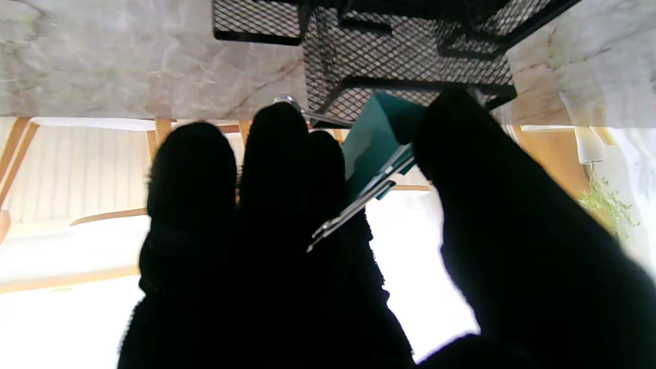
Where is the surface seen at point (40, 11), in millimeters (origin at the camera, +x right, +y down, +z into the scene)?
(-181, -109, 178)

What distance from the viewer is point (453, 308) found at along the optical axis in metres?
0.36

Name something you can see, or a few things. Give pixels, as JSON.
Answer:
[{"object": "teal clip", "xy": [376, 146]}]

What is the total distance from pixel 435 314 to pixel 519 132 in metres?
0.39

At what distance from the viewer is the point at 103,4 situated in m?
0.18

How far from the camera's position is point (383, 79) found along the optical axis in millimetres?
139

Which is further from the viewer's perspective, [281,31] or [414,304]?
[414,304]

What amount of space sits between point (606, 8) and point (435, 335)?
34.2 cm

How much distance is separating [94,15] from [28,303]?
0.25 meters

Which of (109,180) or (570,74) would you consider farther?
(570,74)

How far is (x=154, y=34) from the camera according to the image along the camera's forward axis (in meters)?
0.21

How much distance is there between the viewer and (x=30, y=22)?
18.4 cm

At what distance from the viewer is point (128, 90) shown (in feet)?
0.92

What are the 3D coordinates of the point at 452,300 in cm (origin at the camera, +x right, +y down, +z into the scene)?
(14.5, 13.6, 36.7)

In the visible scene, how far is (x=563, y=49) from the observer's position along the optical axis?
32.0 centimetres

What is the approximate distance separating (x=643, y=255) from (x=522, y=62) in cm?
51.6

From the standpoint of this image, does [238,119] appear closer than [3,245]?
No

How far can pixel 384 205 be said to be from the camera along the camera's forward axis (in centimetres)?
38.8
